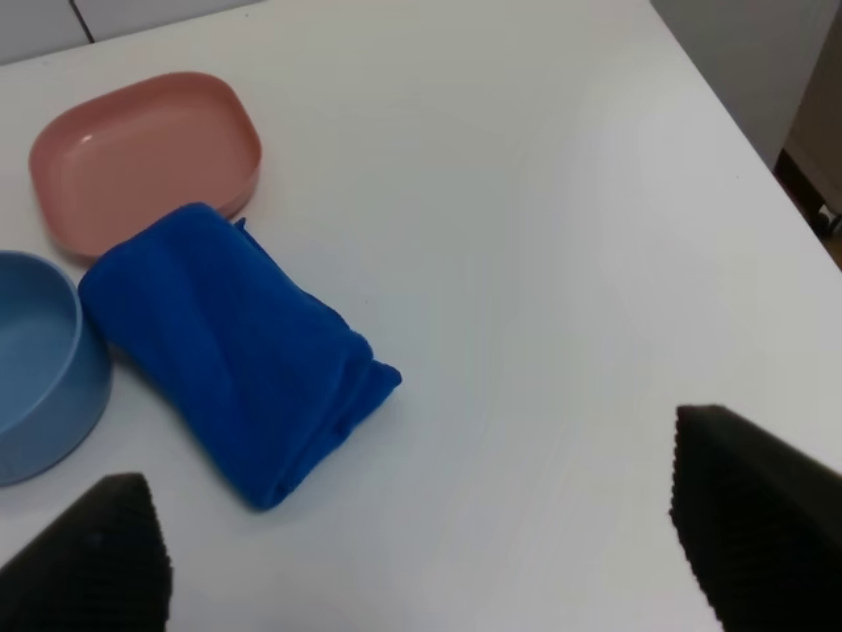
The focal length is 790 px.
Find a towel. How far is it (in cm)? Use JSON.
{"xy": [265, 369], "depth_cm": 35.9}
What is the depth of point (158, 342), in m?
0.382
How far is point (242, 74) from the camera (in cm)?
55.9
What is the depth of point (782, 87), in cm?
82.6
